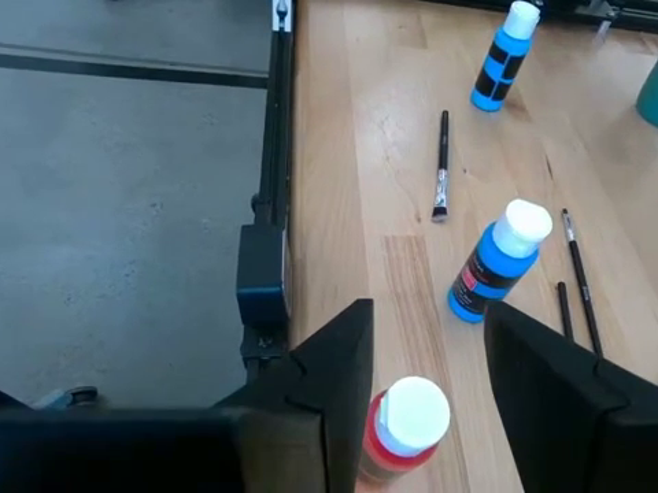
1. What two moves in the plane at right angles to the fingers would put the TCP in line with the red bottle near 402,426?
Left 7 millimeters, down 67 millimeters.
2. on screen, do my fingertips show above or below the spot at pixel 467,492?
Above.
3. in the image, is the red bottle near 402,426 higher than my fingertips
No.
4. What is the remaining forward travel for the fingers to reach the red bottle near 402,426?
36 millimeters.
